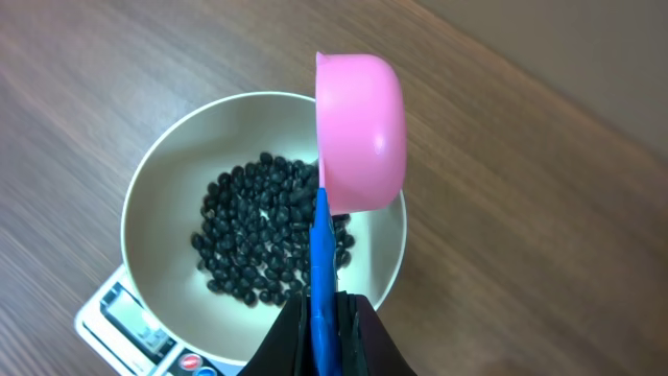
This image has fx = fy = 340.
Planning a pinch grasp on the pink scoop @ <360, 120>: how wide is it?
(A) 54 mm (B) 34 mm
B
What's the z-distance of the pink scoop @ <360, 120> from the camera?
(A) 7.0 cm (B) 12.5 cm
B
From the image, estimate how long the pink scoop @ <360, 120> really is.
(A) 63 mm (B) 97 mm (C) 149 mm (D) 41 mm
A
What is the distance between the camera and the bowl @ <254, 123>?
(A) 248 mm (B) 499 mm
A
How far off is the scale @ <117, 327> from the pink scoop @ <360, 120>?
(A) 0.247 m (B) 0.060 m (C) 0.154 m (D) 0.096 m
A
